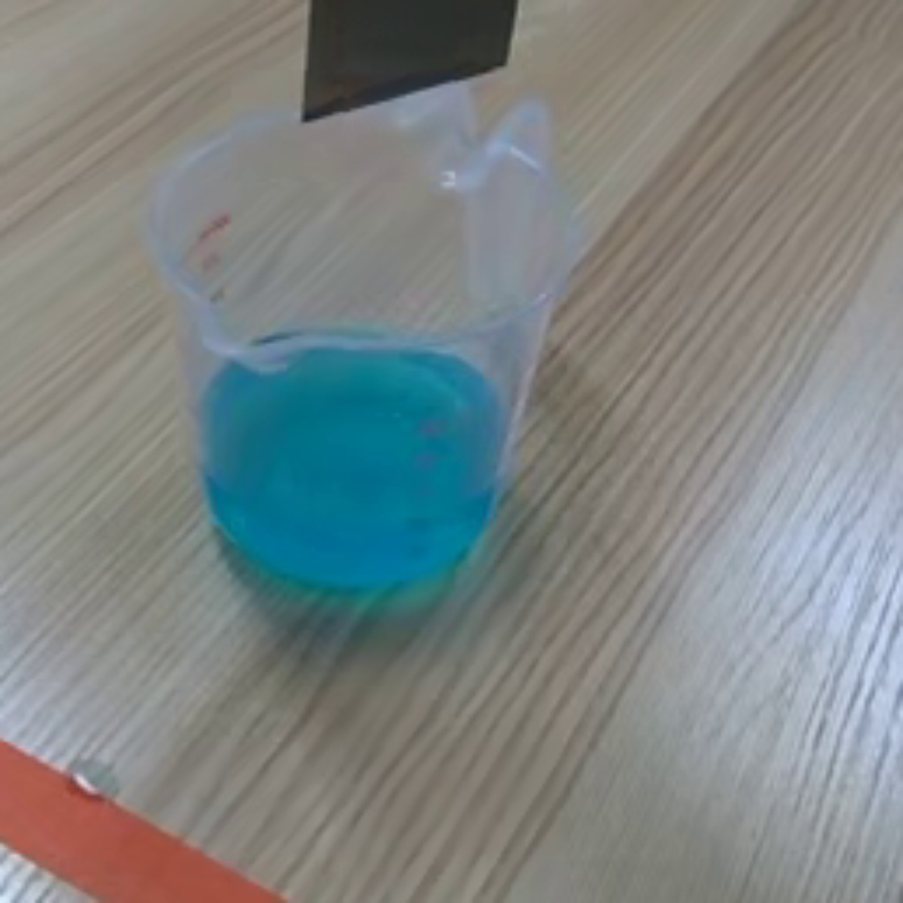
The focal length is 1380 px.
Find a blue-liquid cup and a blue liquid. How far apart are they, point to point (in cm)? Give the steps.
Blue-liquid cup: pixel (369, 260), depth ≈ 35.8 cm
Blue liquid: pixel (348, 460), depth ≈ 30.7 cm
Difference across the image ≈ 5.3 cm
Depth difference = 35.8 − 30.7 = 5.1 cm
Straight-line distance = √(difference across the image² + depth difference²) = √(5.3² + 5.1²) = 7.4 cm
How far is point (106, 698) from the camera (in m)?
0.316
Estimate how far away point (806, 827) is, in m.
0.295
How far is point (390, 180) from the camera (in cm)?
34.3
